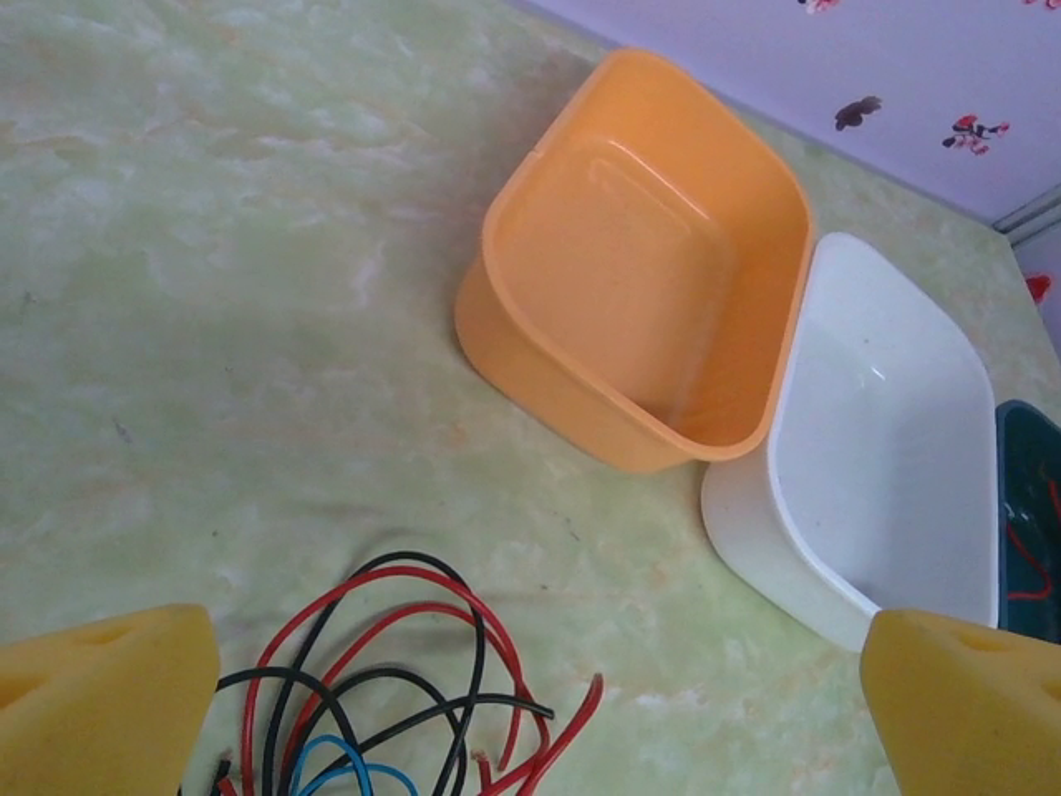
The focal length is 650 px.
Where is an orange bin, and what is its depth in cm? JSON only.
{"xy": [632, 294], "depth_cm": 39.0}
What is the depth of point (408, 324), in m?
0.31
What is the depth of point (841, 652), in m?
0.36
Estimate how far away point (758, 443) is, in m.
0.30
